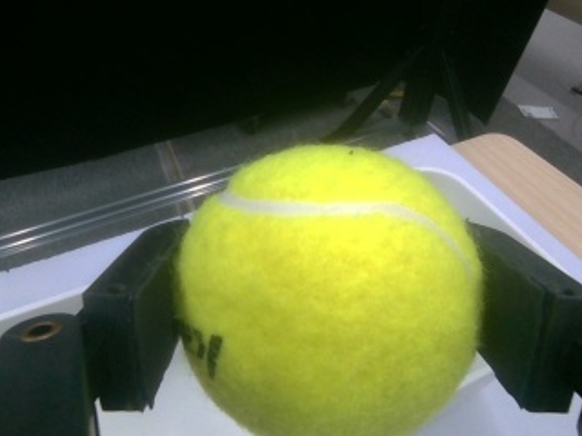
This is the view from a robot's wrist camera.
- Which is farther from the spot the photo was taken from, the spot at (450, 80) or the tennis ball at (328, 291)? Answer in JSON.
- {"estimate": "spot at (450, 80)"}
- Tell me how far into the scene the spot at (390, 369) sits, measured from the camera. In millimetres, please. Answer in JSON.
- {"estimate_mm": 70}
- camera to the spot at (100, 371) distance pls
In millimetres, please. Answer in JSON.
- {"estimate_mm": 67}
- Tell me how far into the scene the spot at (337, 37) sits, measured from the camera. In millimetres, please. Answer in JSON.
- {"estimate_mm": 1212}
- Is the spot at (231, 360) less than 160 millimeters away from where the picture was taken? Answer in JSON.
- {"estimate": true}
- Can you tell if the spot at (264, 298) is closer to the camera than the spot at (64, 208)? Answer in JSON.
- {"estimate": true}
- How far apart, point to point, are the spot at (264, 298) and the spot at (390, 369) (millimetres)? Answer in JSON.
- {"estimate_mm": 26}
